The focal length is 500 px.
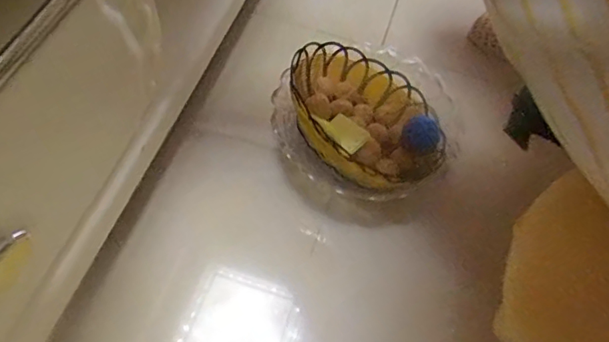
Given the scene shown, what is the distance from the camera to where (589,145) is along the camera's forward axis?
10.42 inches

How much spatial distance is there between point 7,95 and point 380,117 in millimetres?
441

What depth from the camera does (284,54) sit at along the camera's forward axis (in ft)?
2.49

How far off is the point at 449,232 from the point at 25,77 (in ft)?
1.54

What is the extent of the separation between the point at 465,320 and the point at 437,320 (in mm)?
31

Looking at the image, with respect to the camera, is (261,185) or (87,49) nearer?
(87,49)

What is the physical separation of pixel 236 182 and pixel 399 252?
0.22 m

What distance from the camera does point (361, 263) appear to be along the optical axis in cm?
60.6

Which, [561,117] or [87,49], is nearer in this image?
[561,117]

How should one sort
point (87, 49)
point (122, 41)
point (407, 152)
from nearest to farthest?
point (87, 49)
point (122, 41)
point (407, 152)

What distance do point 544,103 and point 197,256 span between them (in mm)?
429

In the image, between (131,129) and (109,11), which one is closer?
(109,11)

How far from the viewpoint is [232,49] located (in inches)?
29.51

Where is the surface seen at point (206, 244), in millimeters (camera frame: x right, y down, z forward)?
(-119, 89, 605)

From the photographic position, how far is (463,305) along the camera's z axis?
0.56 meters

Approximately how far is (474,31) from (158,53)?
503 mm

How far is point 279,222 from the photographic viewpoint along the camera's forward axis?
24.66 inches

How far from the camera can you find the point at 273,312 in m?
0.58

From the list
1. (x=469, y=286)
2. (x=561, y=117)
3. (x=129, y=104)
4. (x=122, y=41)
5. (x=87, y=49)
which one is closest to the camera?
(x=561, y=117)

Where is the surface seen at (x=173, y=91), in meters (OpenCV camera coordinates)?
(-0.153, -0.093, 0.586)

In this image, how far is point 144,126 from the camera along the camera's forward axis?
1.790ft

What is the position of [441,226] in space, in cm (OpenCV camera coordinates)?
(16.7, 6.8, 60.9)

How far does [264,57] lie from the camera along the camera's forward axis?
2.480ft
